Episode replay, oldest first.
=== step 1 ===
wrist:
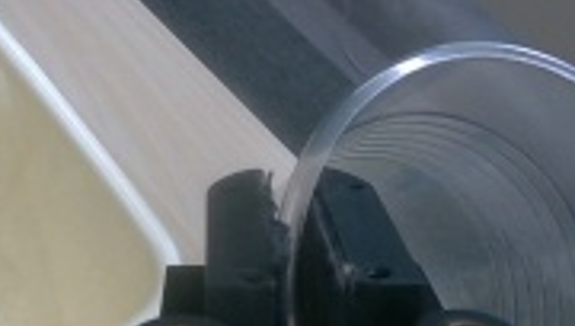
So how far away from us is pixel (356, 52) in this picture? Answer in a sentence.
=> The photo places pixel (356, 52) at a depth of 187.2 centimetres.
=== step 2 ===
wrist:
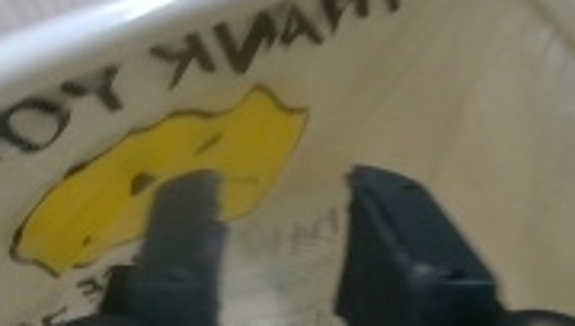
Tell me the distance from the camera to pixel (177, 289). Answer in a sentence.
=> Pixel (177, 289) sits 7.7 centimetres from the camera.
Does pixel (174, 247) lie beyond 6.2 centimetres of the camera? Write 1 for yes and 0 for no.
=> 1
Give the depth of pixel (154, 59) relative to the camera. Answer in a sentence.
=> The photo places pixel (154, 59) at a depth of 13.5 centimetres.
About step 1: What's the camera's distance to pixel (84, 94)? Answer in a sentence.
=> Pixel (84, 94) has a depth from the camera of 45.8 centimetres.
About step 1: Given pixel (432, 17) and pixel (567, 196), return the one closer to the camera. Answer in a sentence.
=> Of pixel (432, 17) and pixel (567, 196), the shallower in depth is pixel (567, 196).
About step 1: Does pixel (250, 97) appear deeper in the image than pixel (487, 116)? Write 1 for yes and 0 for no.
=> 1
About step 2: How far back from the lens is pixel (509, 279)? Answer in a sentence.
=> Along the camera's viewing axis, pixel (509, 279) is 19.4 centimetres out.
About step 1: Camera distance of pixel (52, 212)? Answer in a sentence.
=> Looking through the camera, pixel (52, 212) is about 26.2 centimetres away.
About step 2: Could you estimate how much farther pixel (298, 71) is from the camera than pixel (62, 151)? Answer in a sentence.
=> With pixel (62, 151) set to zero depth, pixel (298, 71) sits at 2.5 centimetres.
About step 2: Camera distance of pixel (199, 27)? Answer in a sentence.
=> The camera sees pixel (199, 27) at a depth of 13.4 centimetres.
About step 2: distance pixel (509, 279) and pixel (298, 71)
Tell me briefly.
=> Straight-line distance, pixel (509, 279) to pixel (298, 71): 8.3 centimetres.
